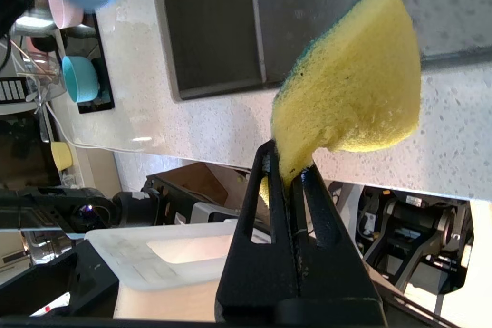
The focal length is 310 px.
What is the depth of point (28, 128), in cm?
135.2
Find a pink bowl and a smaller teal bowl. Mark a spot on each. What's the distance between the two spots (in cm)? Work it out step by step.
Pink bowl: pixel (67, 14), depth ≈ 75.0 cm
Smaller teal bowl: pixel (80, 75), depth ≈ 79.5 cm
Difference across the image ≈ 13.5 cm
Depth difference = 79.5 - 75.0 = 4.5 cm
Distance = √(difference across the image² + depth difference²) = √(13.5² + 4.5²) = 14.2 cm
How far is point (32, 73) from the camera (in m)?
1.134
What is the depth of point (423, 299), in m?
1.107
